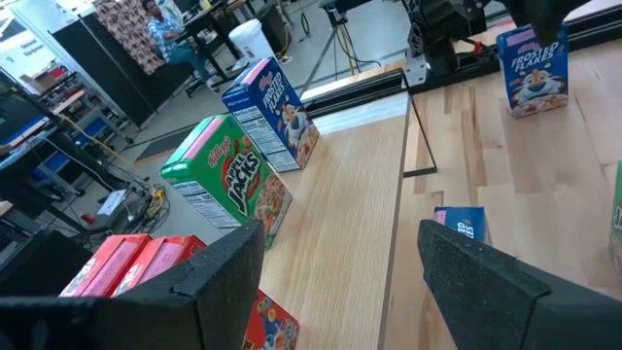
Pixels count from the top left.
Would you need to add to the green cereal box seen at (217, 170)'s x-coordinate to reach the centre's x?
yes
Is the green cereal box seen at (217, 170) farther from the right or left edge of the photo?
right
